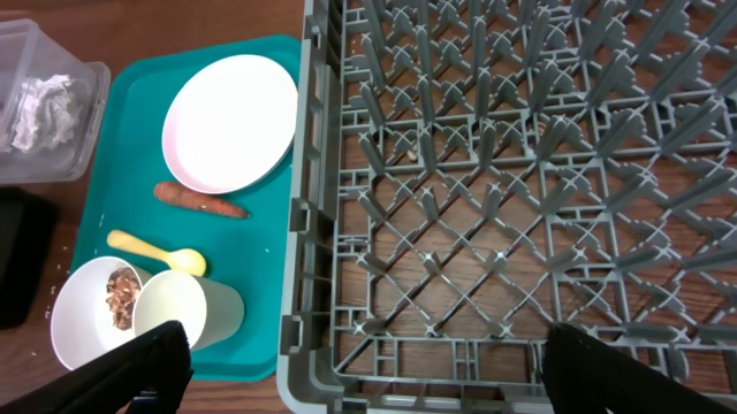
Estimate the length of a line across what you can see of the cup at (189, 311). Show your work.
Actual span ≈ 9.8 cm
Edges: (139, 298), (240, 325)
Span in the image = √((240 − 139)² + (325 − 298)²) = 105 px
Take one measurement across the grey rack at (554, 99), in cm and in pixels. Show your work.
Actual span ≈ 36.9 cm
Edges: (291, 206), (728, 206)
Span in the image = 728 − 291 = 437 px
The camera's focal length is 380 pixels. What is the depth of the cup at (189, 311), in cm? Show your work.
Distance = focal length × actual span / span in the image = 380 × 9.8 / 105 = 35.5 cm
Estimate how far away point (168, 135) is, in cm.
47.1
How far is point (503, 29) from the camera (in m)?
0.410
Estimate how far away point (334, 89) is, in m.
0.403
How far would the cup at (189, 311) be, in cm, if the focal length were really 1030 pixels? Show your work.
Distance = focal length × actual span / span in the image = 1030 × 9.8 / 105 = 96.1 cm
